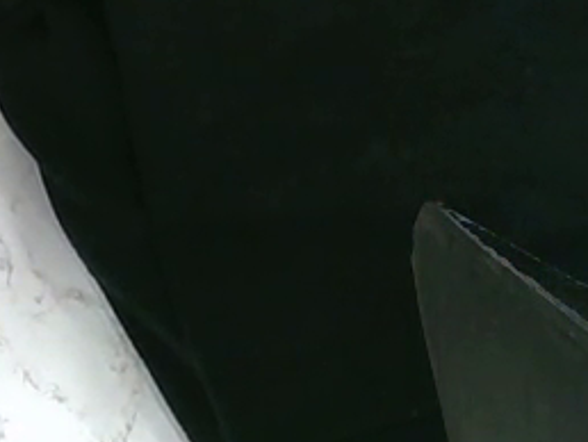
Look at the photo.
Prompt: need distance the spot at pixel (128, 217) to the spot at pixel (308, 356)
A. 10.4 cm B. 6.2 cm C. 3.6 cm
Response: B

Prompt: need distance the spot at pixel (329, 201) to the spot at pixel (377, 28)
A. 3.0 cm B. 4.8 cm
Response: B

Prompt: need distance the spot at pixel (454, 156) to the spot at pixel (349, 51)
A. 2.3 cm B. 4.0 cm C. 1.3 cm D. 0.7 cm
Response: B

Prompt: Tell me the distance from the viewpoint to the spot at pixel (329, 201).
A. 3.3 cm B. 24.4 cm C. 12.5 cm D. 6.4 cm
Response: B

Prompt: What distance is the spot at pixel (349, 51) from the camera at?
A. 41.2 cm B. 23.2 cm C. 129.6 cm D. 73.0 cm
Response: B

